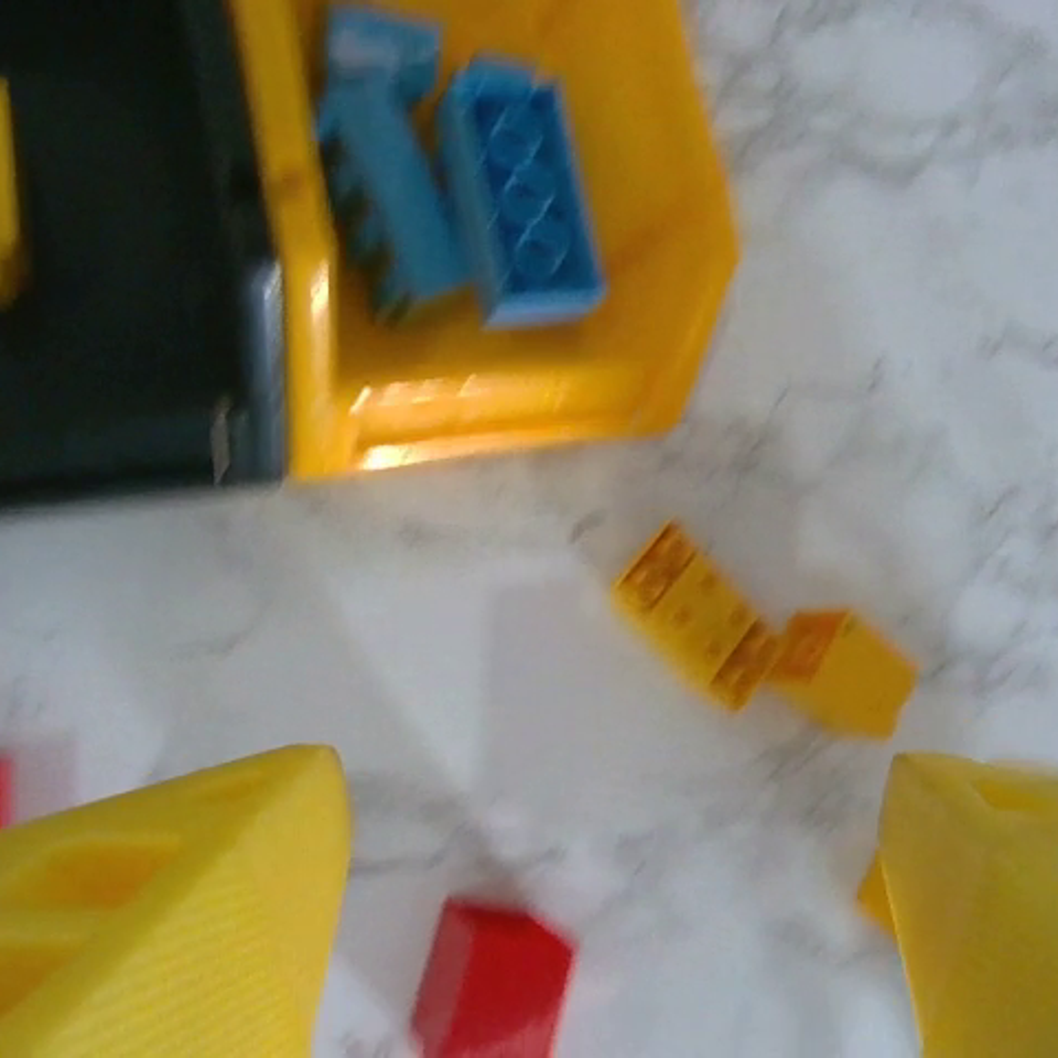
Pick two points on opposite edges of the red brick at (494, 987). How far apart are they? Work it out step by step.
True size ~ 4.1 cm
Edge pixels: (424, 971), (561, 1004)
Size in the image = sqrt((561 - 424)**2 + (1004 - 971)**2) = 141 px
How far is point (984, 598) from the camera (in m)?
0.374
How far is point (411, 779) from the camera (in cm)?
25.8
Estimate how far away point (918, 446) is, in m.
0.367
